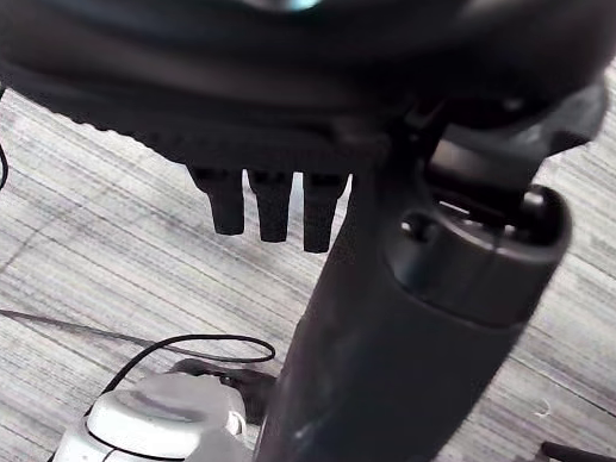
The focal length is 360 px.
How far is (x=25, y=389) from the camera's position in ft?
1.721

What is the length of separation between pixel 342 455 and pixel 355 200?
0.209ft

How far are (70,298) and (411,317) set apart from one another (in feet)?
2.122

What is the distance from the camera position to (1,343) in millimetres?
540

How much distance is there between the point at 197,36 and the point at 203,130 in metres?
0.018

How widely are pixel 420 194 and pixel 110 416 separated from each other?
26.4 cm

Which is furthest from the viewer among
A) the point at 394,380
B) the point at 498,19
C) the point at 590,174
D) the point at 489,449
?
the point at 590,174

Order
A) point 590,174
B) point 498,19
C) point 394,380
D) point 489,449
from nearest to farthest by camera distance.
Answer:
point 498,19, point 394,380, point 489,449, point 590,174

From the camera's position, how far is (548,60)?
48 millimetres

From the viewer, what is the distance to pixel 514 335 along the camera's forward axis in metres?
0.070

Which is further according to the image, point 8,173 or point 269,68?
point 8,173

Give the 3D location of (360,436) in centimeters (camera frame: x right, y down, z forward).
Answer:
(1.3, 4.9, 8.2)

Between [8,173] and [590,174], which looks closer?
[8,173]

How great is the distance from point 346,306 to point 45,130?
762 mm

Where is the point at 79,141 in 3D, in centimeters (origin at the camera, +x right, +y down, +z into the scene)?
(-39.8, -15.4, 65.7)

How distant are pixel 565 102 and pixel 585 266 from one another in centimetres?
89.6

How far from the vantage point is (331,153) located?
0.223 feet

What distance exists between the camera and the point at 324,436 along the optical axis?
86 mm

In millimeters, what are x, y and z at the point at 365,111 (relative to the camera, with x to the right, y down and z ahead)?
(9, -18, 56)

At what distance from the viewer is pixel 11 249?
0.584 metres

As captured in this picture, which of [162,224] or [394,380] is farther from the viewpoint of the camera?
[162,224]

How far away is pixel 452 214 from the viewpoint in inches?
2.42

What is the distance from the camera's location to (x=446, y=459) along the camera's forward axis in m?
0.585
